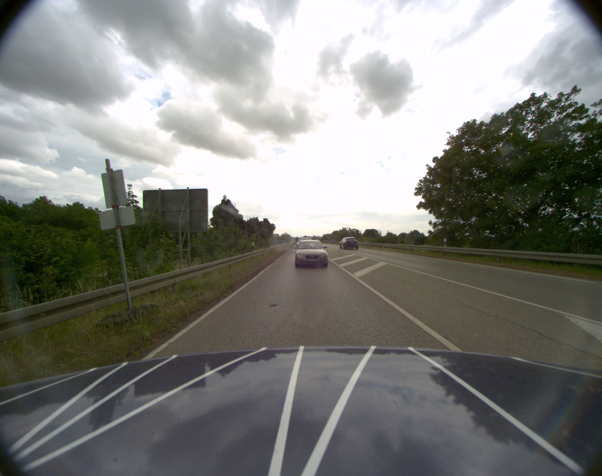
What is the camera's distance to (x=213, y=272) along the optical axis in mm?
7404

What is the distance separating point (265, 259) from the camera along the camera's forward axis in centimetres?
1453

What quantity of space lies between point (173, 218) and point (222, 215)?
20.1m

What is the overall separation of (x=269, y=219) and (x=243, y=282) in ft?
172

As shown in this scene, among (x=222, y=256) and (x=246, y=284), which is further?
(x=222, y=256)

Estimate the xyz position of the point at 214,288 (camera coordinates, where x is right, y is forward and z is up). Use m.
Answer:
(-2.72, 6.56, -1.49)

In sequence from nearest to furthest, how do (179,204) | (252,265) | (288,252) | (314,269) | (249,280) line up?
(179,204) → (249,280) → (314,269) → (252,265) → (288,252)

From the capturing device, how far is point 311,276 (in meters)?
9.08

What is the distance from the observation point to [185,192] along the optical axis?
7.30 meters

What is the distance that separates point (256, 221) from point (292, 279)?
4343 centimetres

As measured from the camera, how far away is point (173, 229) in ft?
24.3

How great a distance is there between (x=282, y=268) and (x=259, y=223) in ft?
130

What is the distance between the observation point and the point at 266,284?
7703 millimetres

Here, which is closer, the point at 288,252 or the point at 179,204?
the point at 179,204

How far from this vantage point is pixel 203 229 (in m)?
7.34

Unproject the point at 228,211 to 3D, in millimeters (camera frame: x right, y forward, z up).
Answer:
(-9418, 27018, 3701)

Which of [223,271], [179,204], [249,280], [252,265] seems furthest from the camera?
[252,265]

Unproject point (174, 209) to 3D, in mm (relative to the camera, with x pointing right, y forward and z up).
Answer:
(-4468, 7403, 1089)

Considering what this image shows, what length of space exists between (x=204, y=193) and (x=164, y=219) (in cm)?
180

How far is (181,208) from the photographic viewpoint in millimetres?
7377

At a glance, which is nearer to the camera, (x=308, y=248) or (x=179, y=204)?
(x=179, y=204)

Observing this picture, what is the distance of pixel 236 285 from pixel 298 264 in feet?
14.7

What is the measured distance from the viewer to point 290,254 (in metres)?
22.6
